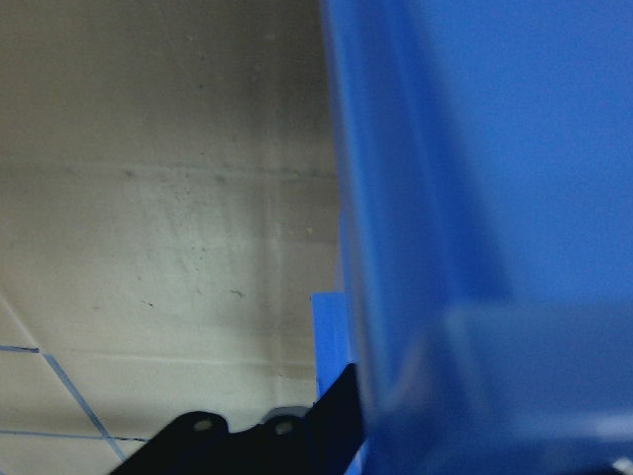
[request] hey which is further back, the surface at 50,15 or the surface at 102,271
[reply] The surface at 102,271.
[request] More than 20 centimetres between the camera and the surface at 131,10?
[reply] Yes.
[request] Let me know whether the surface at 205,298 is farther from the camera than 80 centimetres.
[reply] No.
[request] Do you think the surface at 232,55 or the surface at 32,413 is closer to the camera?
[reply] The surface at 232,55.
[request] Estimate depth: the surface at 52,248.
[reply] About 36.3 centimetres.
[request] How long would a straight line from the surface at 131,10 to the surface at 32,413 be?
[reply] About 53.6 centimetres.
